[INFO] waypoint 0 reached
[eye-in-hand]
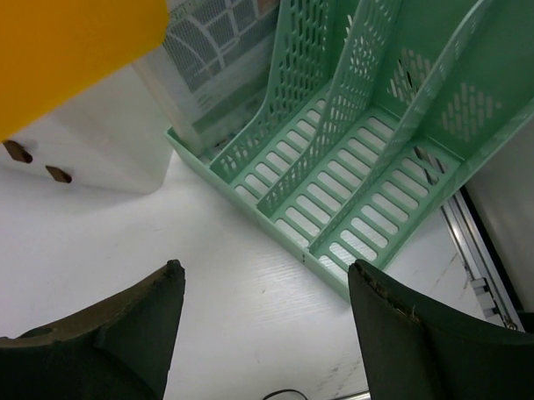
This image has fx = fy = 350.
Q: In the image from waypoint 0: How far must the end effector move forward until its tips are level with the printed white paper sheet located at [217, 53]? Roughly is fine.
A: 10 inches
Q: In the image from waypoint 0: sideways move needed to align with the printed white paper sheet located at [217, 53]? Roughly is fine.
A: 2 inches left
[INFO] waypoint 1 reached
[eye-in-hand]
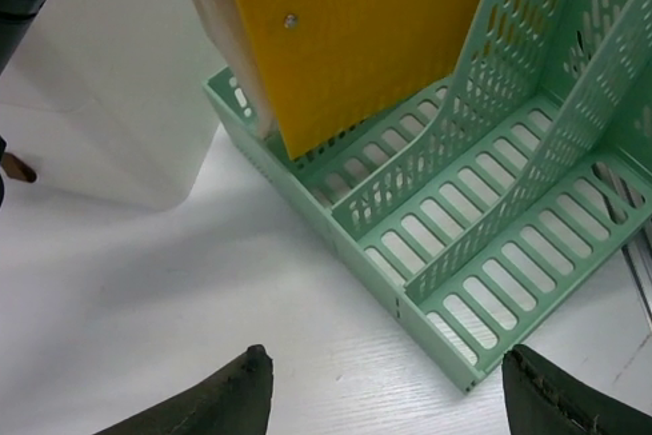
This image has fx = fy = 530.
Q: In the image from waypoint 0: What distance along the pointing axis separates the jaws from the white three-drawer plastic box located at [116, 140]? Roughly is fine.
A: 9 inches
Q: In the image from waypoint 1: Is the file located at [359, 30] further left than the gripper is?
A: yes
